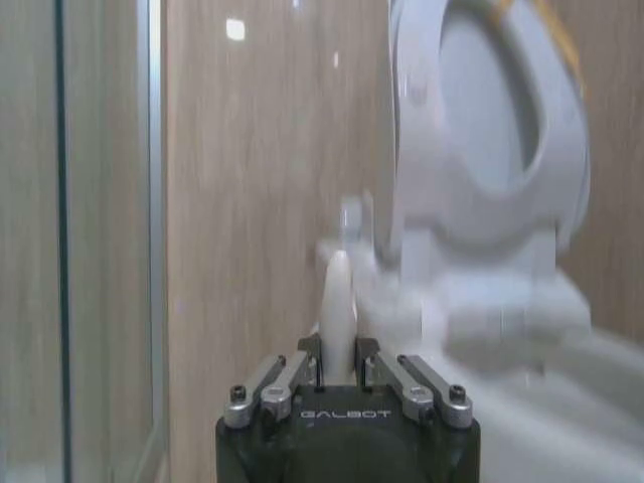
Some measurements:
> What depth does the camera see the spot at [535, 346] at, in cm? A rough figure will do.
50 centimeters
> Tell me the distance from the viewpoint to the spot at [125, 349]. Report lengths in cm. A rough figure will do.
61 centimeters
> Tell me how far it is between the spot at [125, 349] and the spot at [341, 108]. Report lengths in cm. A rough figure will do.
62 centimeters
